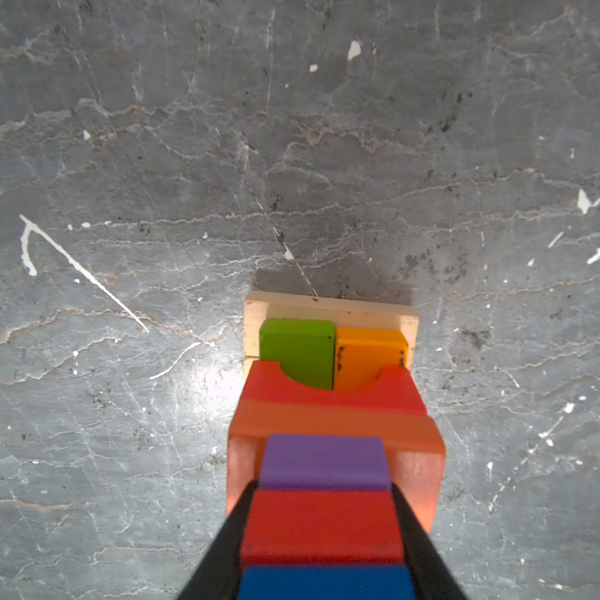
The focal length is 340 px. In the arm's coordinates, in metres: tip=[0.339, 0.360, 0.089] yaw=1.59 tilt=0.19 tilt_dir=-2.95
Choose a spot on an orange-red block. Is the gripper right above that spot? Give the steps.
Orange-red block: at (332, 424)
Where the gripper would land: (325, 367)
Offset right in the picture ~ 0.003 m
Offset up in the picture ~ 0.016 m, ignoring height (the point only appears below the landing spot because of the viewpoint)
Picture right, in the arm's axes = (cos(yaw), sin(yaw)) = (cos(1.59), sin(1.59)) = (-0.019, 1.000)
Picture up, in the arm's axes = (-sin(yaw), cos(yaw)) = (-1.000, -0.019)
Move = offset right * picture right + offset up * picture up = 0.003 * (-0.019, 1.000) + 0.016 * (-1.000, -0.019) = (-0.016, 0.003) m
New position = tip + move = (0.339, 0.360) + (-0.016, 0.003) = (0.323, 0.363) m
Length of the move = sqrt((-0.016)**2 + 0.003**2) = 0.016 m
Lined up (within 0.02 m)? 0.016 < 0.02, so yes
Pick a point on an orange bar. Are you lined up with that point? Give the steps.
Orange bar: at (369, 356)
Where the gripper would land: (325, 367)
Offset right in the picture ~ 0.017 m
Offset up in the picture ~ 0.019 m
Picture right, in the arm's axes = (cos(yaw), sin(yaw)) = (cos(1.59), sin(1.59)) = (-0.019, 1.000)
Picture up, in the arm's axes = (-sin(yaw), cos(yaw)) = (-1.000, -0.019)
Move = offset right * picture right + offset up * picture up = 0.017 * (-0.019, 1.000) + 0.019 * (-1.000, -0.019) = (-0.019, 0.017) m
New position = tip + move = (0.339, 0.360) + (-0.019, 0.017) = (0.320, 0.377) m
Length of the move = sqrt((-0.019)**2 + 0.017**2) = 0.025 m
Lined up (within 0.02 m)? 0.025 >= 0.02, so no
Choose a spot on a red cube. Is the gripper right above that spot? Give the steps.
Red cube: at (322, 524)
Where the gripper would land: (325, 367)
Offset right in the picture ~ 0.001 m
Offset up in the picture ~ 0.015 m, ignoring height (the point only appears below the landing spot because of the viewpoint)
Picture right, in the arm's axes = (cos(yaw), sin(yaw)) = (cos(1.59), sin(1.59)) = (-0.019, 1.000)
Picture up, in the arm's axes = (-sin(yaw), cos(yaw)) = (-1.000, -0.019)
Move = offset right * picture right + offset up * picture up = 0.001 * (-0.019, 1.000) + 0.015 * (-1.000, -0.019) = (-0.015, 0.001) m
New position = tip + move = (0.339, 0.360) + (-0.015, 0.001) = (0.324, 0.361) m
Length of the move = sqrt((-0.015)**2 + 0.001**2) = 0.015 m
Lined up (within 0.02 m)? 0.015 < 0.02, so yes
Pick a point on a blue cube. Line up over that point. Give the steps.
Blue cube: at (323, 585)
Where the gripper would land: (325, 367)
Offset right in the picture ~ 0.002 m
Offset up in the picture ~ 0.012 m, ignoring height (the point only appears below the landing spot because of the viewpoint)
Picture right, in the arm's axes = (cos(yaw), sin(yaw)) = (cos(1.59), sin(1.59)) = (-0.019, 1.000)
Picture up, in the arm's axes = (-sin(yaw), cos(yaw)) = (-1.000, -0.019)
Move = offset right * picture right + offset up * picture up = 0.002 * (-0.019, 1.000) + 0.012 * (-1.000, -0.019) = (-0.012, 0.002) m
New position = tip + move = (0.339, 0.360) + (-0.012, 0.002) = (0.327, 0.362) m
Length of the move = sqrt((-0.012)**2 + 0.002**2) = 0.012 m
Lined up already (within 0.02 m)? 0.012 < 0.02, so yes
